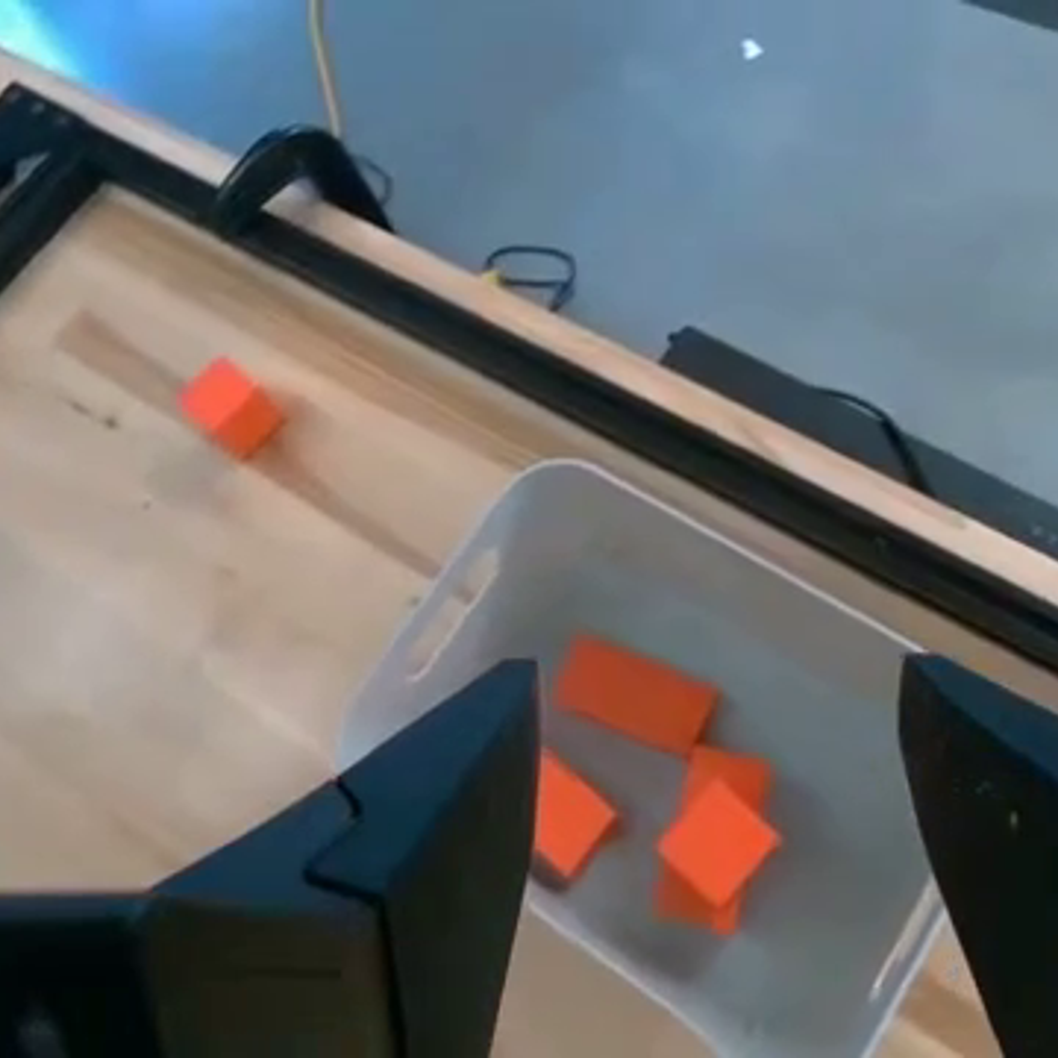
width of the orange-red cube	1.8 in.
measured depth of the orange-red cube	17.3 in.
